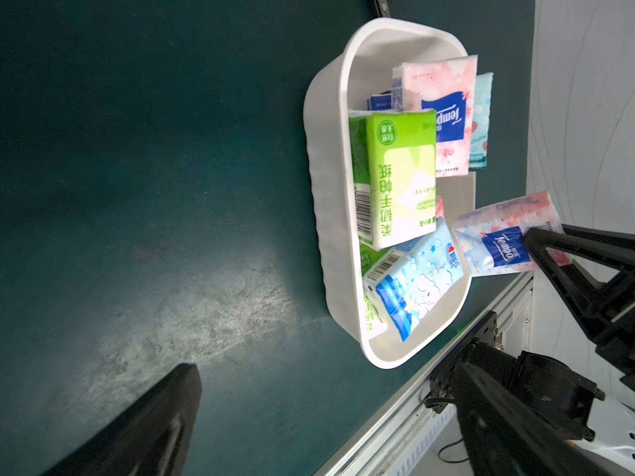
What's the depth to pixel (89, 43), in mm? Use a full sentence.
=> Looking through the camera, pixel (89, 43) is about 137 mm away.
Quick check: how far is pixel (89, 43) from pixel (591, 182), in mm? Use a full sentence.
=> The vector from pixel (89, 43) to pixel (591, 182) has a length of 671 mm.
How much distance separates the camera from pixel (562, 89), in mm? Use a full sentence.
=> Pixel (562, 89) appears at a camera distance of 430 mm.
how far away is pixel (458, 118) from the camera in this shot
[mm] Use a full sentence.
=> Pixel (458, 118) appears at a camera distance of 175 mm.
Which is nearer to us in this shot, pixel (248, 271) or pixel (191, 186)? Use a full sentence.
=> Looking at pixel (248, 271) and pixel (191, 186), what sits nearer the lens is pixel (191, 186).
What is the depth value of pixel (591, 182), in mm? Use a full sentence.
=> From the lens, pixel (591, 182) is about 445 mm away.
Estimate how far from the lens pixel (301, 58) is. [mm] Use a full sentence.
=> From where the picture was taken, pixel (301, 58) is about 201 mm away.
